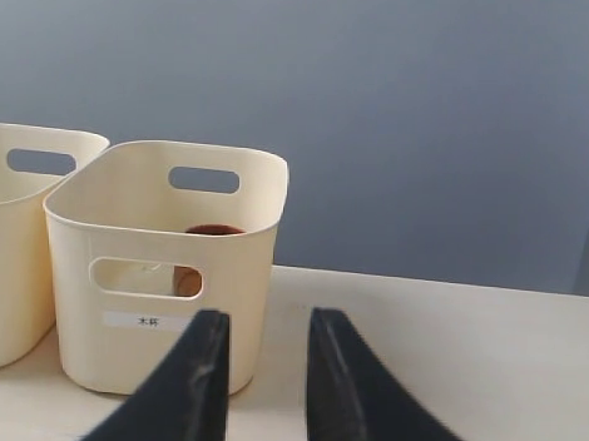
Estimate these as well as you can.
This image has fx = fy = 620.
**Question:** For this image, determine the depth of the point at <588, 3>. In millimetres, please.
**Answer:** approx. 885 mm

**Question:** The point at <122, 193> or the point at <183, 100>: which one is nearer the camera?
**Answer:** the point at <122, 193>

**Question:** distance the point at <588, 3> and the point at <558, 377>
In millimetres, please.
**Answer:** approx. 580 mm

**Question:** Is the point at <386, 247> set back farther from the camera than the point at <417, 343>? (yes/no)
**Answer:** yes

**Question:** Tell me how far into the scene the point at <558, 377> sits, measured from the camera. In millimetres, please.
**Answer:** approx. 566 mm

**Question:** From the camera, how far is the point at <578, 267> (millimetres)?
**Answer:** approx. 1047 mm

